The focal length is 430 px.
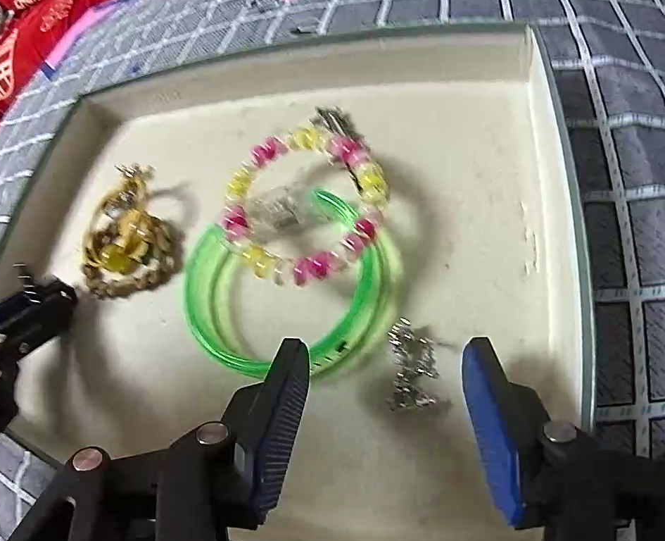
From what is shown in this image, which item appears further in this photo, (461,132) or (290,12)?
(290,12)

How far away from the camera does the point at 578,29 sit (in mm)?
189

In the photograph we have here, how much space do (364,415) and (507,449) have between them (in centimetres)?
7.2

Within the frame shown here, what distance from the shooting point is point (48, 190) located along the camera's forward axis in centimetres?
23.4

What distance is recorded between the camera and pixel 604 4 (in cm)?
19.7

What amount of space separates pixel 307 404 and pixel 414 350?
42 mm

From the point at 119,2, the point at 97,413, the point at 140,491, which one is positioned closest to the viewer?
the point at 140,491

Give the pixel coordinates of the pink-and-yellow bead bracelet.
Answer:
(300,206)

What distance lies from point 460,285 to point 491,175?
5.1 cm

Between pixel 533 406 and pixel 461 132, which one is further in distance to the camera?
pixel 461 132

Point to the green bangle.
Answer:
[283,311]

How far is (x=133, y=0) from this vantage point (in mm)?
418

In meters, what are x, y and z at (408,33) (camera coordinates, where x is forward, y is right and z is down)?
(0.176, 0.033, -0.109)

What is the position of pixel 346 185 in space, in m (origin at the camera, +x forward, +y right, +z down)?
(0.183, 0.006, -0.036)

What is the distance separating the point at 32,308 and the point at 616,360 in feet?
0.82

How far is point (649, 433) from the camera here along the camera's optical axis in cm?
10.7

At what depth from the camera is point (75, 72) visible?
1.186ft

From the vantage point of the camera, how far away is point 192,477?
70mm

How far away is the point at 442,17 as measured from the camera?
223mm
